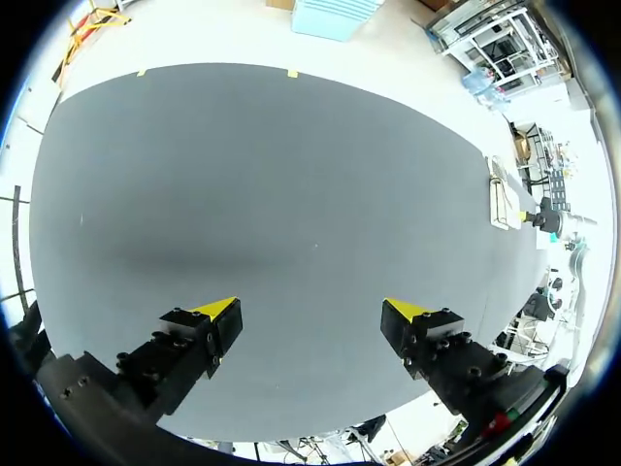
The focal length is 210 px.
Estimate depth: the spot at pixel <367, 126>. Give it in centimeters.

29.8 centimeters

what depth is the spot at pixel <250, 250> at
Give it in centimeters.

24.8 centimeters

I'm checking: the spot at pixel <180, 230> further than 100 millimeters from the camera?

yes

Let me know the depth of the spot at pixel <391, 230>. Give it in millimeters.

309 millimeters

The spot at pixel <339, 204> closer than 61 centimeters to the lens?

yes

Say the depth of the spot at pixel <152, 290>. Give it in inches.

8.2 inches

